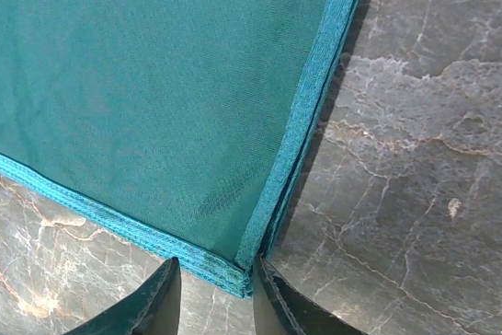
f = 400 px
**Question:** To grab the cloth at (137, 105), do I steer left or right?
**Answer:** left

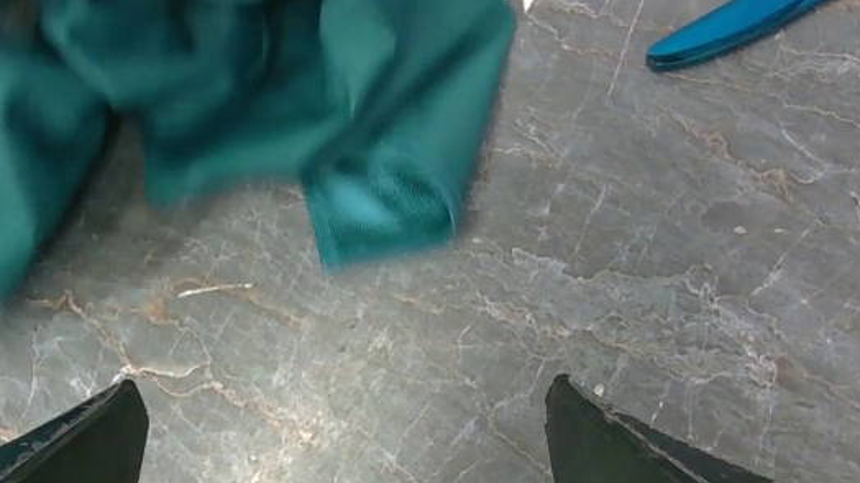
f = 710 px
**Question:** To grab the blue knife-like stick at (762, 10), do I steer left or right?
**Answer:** right

